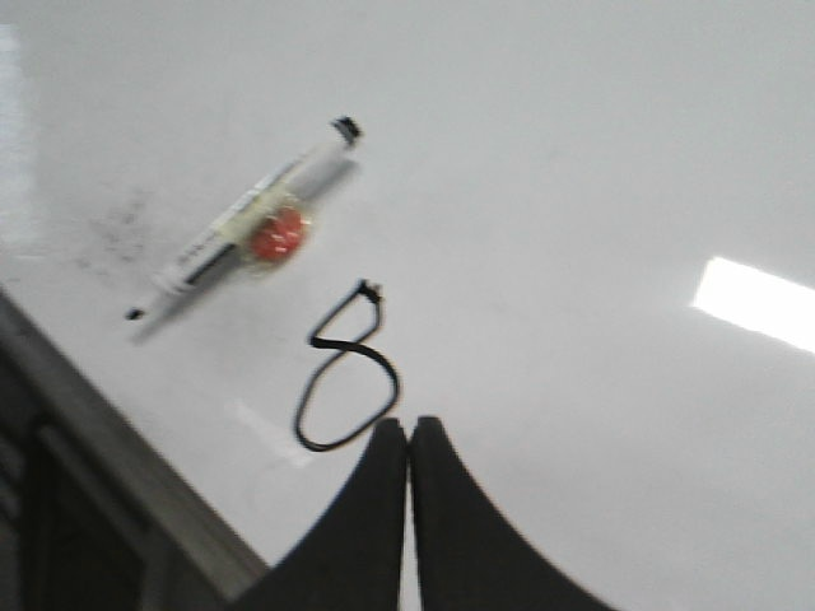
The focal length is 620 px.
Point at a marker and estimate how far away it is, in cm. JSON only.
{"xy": [303, 177], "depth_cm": 31.5}
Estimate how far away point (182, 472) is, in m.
0.27
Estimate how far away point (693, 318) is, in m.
0.23
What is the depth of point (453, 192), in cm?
28.8
